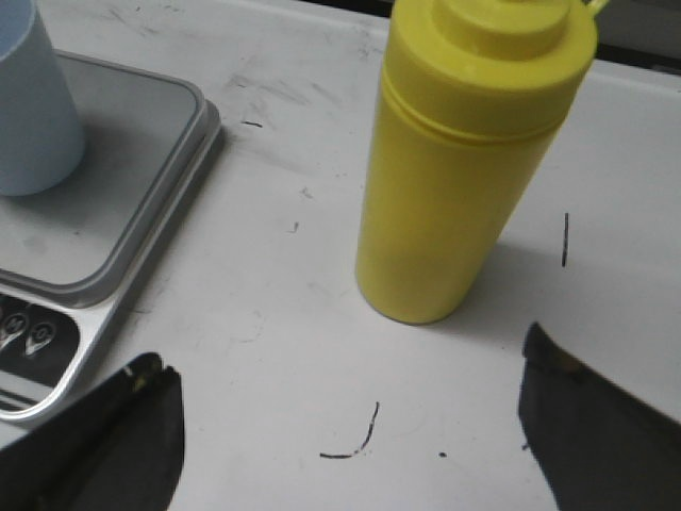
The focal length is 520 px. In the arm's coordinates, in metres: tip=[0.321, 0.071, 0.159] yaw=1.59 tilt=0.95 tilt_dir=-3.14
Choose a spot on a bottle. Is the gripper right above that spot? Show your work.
Bottle: pixel (481, 75)
Spot straight below the gripper: (345, 495)
Offset right in the picture: about 0.037 m
Offset up in the picture: about 0.079 m
Picture right, in the arm's axes = (cos(yaw), sin(yaw)) = (cos(1.59), sin(1.59)) = (-0.019, 1.000)
Picture up, in the arm's axes = (-sin(yaw), cos(yaw)) = (-1.000, -0.019)
Move = offset right * picture right + offset up * picture up = 0.037 * (-0.019, 1.000) + 0.079 * (-1.000, -0.019) = (-0.080, 0.035) m
Target = tip + move = (0.321, 0.071) + (-0.080, 0.035) = (0.241, 0.106) m
Distance to move = sqrt((-0.080)^2 + 0.035^2) = 0.087 m
Lined up (within 0.02 m)? 0.087 >= 0.02, so no
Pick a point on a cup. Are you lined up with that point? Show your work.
Cup: pixel (40, 130)
Spot straight below the gripper: (345, 495)
Offset right in the picture: about -0.136 m
Offset up in the picture: about 0.138 m
Picture right, in the arm's axes = (cos(yaw), sin(yaw)) = (cos(1.59), sin(1.59)) = (-0.019, 1.000)
Picture up, in the arm's axes = (-sin(yaw), cos(yaw)) = (-1.000, -0.019)
Move = offset right * picture right + offset up * picture up = -0.136 * (-0.019, 1.000) + 0.138 * (-1.000, -0.019) = (-0.135, -0.139) m
Target = tip + move = (0.321, 0.071) + (-0.135, -0.139) = (0.186, -0.068) m
Distance to move = sqrt((-0.135)^2 + (-0.139)^2) = 0.194 m
Lined up (within 0.02 m)? 0.194 >= 0.02, so no
